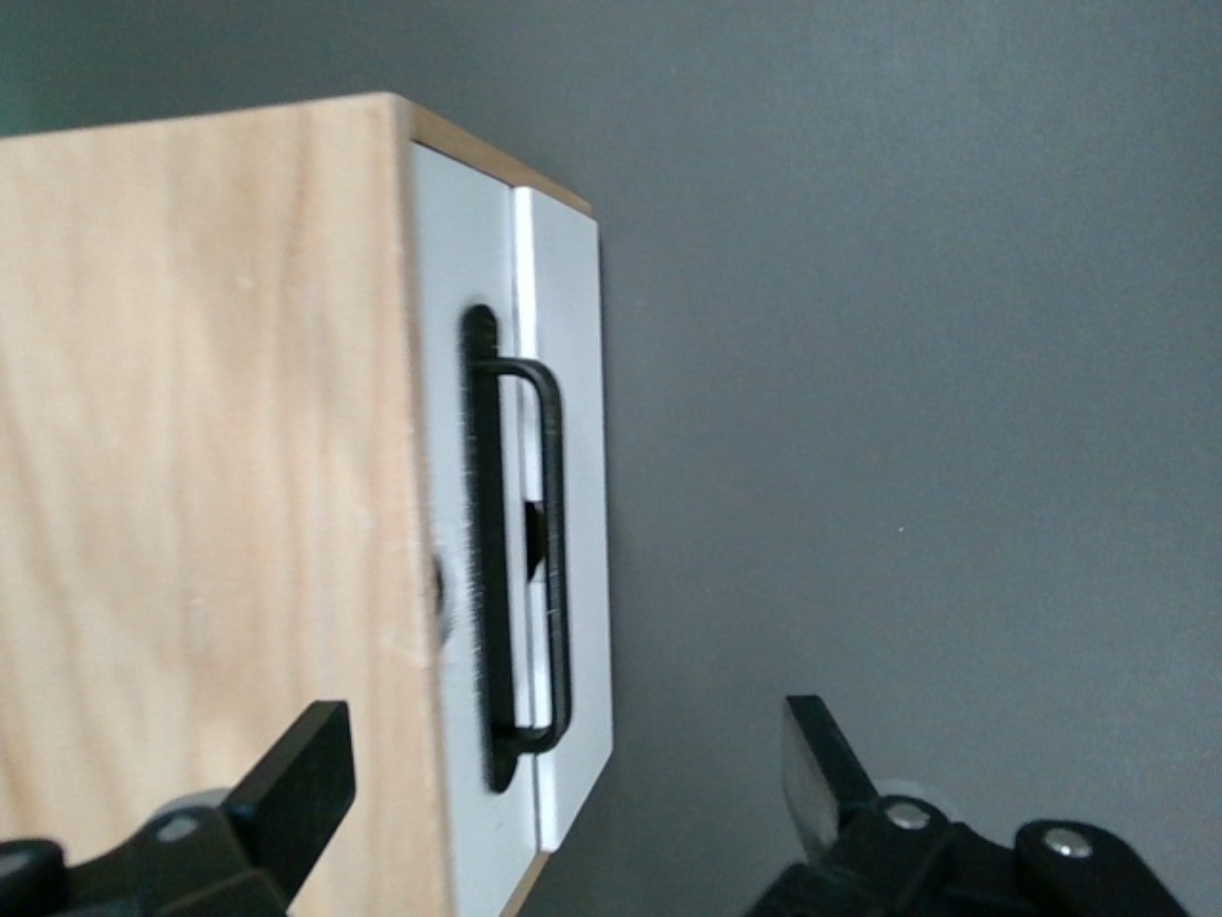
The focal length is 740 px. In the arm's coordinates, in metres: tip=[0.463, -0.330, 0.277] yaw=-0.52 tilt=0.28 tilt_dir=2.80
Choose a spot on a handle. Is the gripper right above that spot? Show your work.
Handle: at (510, 740)
Going straight down, the gripper lands at: (731, 506)
Gap right in the picture ≈ -0.075 m
Gap up in the picture ≈ -0.075 m
Picture right, in the arm's axes = (cos(yaw), sin(yaw)) = (cos(-0.52), sin(-0.52)) = (0.868, -0.497)
Picture up, in the arm's axes = (-sin(yaw), cos(yaw)) = (0.497, 0.868)
Move = gap right · picture right + gap up · picture up = -0.075 · (0.868, -0.497) + (-0.075) · (0.497, 0.868) = (-0.102, -0.028) m
Target = tip + move = (0.463, -0.330) + (-0.102, -0.028) = (0.361, -0.358) m
Distance to move = √((-0.102)² + (-0.028)²) = 0.106 m
Lined up (within 0.02 m)? 0.106 ≥ 0.02, so no
